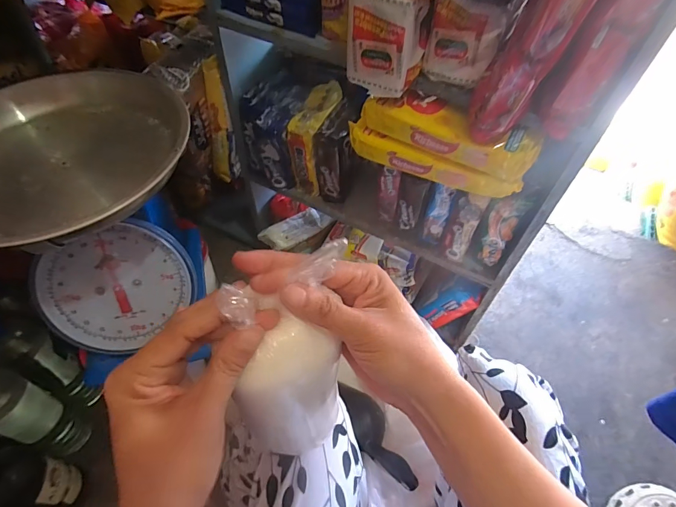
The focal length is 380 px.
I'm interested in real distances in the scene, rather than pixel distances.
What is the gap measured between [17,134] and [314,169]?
438 mm

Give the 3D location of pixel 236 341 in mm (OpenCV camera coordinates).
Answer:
(-54, 47, 200)

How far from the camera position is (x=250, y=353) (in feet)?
0.665

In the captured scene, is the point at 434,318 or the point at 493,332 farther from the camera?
the point at 493,332

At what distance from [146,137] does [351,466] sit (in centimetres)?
48.8

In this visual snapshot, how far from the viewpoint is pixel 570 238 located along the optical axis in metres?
1.195

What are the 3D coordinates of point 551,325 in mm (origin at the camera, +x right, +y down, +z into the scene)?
(540, 181, 952)

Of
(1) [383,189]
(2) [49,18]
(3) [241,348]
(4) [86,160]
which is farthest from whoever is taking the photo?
(2) [49,18]

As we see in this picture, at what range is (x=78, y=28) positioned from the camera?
0.784m

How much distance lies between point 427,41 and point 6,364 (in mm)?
825

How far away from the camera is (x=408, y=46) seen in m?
0.415

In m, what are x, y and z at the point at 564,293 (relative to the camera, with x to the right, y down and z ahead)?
(0.630, 0.110, 1.048)

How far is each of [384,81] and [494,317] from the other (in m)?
0.728

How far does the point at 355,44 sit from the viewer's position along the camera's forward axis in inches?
17.18

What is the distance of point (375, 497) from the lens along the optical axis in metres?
0.495

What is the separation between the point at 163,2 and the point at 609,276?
1265mm

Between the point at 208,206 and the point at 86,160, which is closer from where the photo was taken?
the point at 86,160

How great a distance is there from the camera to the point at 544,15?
319mm

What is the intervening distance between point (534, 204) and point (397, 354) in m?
0.412

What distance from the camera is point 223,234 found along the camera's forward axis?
3.835 feet

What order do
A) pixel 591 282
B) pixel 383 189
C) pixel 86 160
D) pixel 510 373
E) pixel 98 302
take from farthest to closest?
pixel 591 282 → pixel 383 189 → pixel 98 302 → pixel 86 160 → pixel 510 373

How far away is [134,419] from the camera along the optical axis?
0.596ft

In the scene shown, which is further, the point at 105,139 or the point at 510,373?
the point at 105,139
